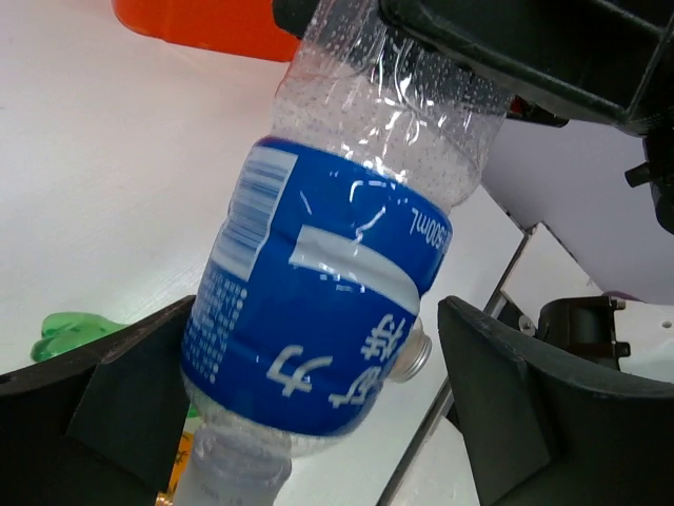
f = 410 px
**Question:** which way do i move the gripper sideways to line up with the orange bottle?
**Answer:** Left.

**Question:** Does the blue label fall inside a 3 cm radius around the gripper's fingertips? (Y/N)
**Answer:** N.

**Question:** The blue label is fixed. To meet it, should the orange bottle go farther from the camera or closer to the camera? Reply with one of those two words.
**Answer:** Closer.

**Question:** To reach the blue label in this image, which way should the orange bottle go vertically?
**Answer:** Down.

